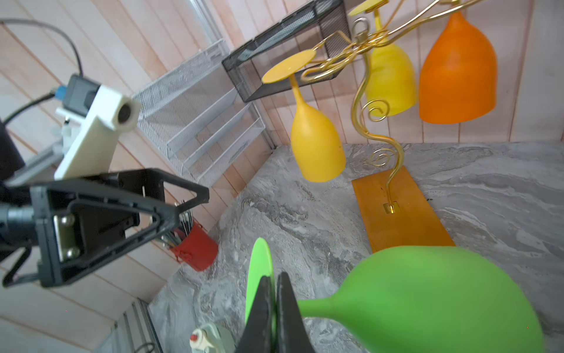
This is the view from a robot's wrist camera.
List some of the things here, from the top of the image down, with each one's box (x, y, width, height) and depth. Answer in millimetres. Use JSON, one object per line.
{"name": "yellow wine glass", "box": [349, 0, 68, 115], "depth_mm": 322}
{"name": "yellow wine glass", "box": [262, 49, 84, 133], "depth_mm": 297}
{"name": "red utensil cup", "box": [171, 222, 47, 50], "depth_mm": 549}
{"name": "metal dish rack", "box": [95, 299, 69, 54], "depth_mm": 538}

